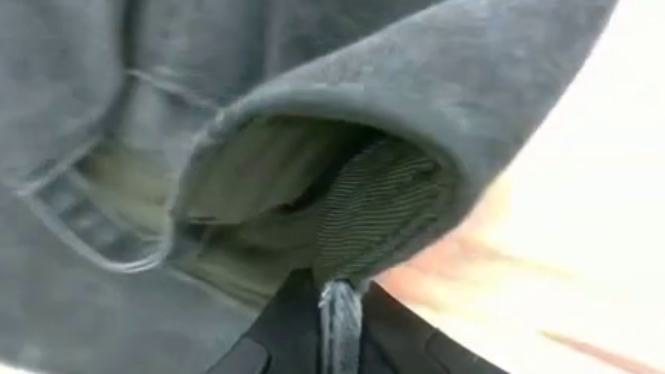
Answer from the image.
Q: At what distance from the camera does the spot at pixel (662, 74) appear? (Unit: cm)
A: About 12.7 centimetres from the camera.
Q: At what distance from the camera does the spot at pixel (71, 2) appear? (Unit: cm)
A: About 14.6 centimetres from the camera.
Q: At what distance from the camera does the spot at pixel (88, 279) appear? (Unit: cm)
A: About 16.2 centimetres from the camera.
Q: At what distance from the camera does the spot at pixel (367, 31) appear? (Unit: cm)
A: About 13.9 centimetres from the camera.
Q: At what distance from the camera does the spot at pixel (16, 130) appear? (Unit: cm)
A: About 15.5 centimetres from the camera.
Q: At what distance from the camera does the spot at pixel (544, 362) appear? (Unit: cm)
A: About 15.2 centimetres from the camera.
